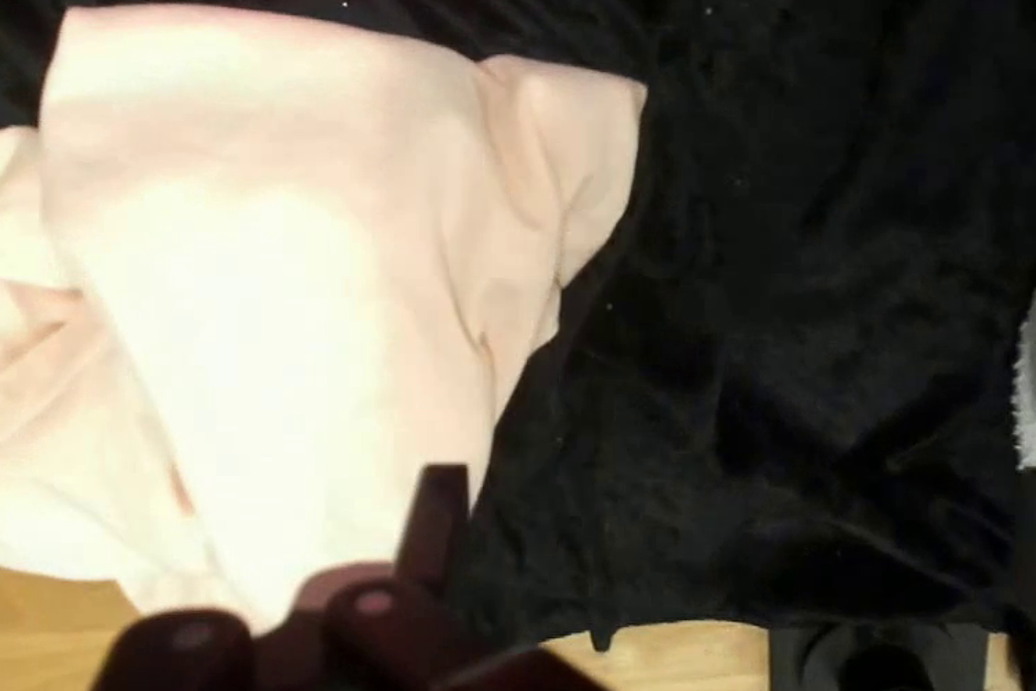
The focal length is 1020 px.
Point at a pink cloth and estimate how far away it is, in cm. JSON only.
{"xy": [219, 279], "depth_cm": 26.6}
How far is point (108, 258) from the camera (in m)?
0.260
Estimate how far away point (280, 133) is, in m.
0.264
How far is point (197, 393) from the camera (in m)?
0.267
